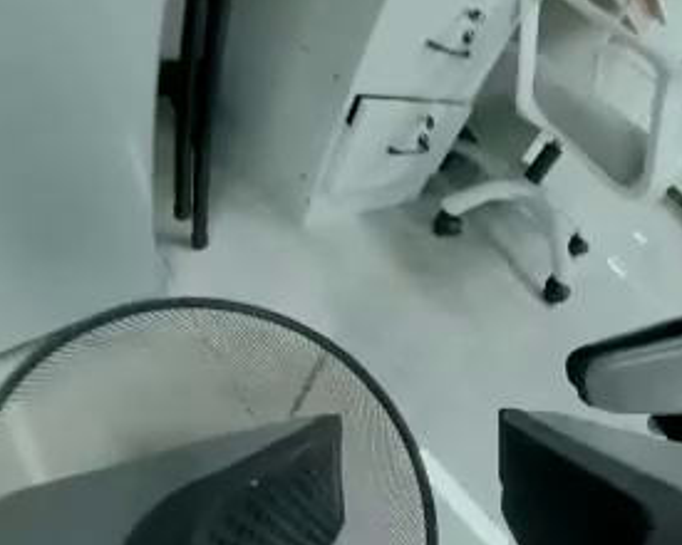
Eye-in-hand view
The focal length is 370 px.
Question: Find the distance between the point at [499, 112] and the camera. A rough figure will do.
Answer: Around 99 cm.

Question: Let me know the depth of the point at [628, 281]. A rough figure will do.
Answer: The camera is 97 cm from the point at [628, 281].

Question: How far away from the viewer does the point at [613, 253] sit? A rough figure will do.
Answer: Close to 106 cm.

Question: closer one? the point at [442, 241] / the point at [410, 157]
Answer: That's the point at [410, 157].

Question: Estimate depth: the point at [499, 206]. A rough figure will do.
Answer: Approximately 97 cm.

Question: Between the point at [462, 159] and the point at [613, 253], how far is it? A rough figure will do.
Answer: I'd say 66 cm.

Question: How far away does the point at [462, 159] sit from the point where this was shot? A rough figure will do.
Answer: 97 cm.

